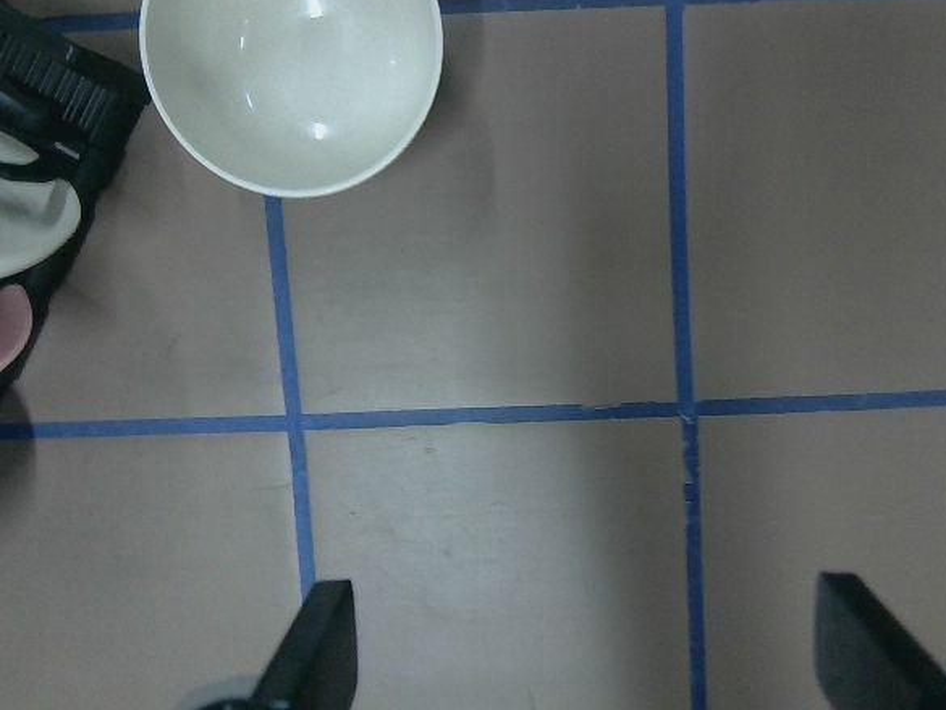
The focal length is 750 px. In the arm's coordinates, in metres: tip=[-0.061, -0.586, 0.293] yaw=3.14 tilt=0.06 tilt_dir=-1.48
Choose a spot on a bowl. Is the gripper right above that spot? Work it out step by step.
Bowl: at (293, 47)
Spot straight below the gripper: (549, 392)
Offset right in the picture ≈ -0.146 m
Offset up in the picture ≈ 0.207 m
Picture right, in the arm's axes = (cos(yaw), sin(yaw)) = (cos(3.14), sin(3.14)) = (-1.000, 0.002)
Picture up, in the arm's axes = (-sin(yaw), cos(yaw)) = (-0.002, -1.000)
Move = offset right × picture right + offset up × picture up = -0.146 × (-1.000, 0.002) + 0.207 × (-0.002, -1.000) = (0.146, -0.207) m
Goal = tip + move = (-0.061, -0.586) + (0.146, -0.207) = (0.085, -0.793) m
Length of the move = √(0.146² + (-0.207)²) = 0.253 m
Lined up (within 0.02 m)? 0.253 ≥ 0.02, so no
